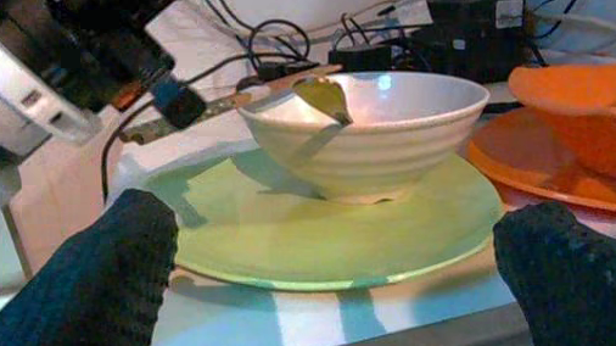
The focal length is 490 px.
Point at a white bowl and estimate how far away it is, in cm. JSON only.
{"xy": [365, 148], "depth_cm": 26.2}
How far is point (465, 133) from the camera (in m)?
0.28
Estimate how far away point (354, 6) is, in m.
0.79
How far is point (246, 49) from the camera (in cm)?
77.8
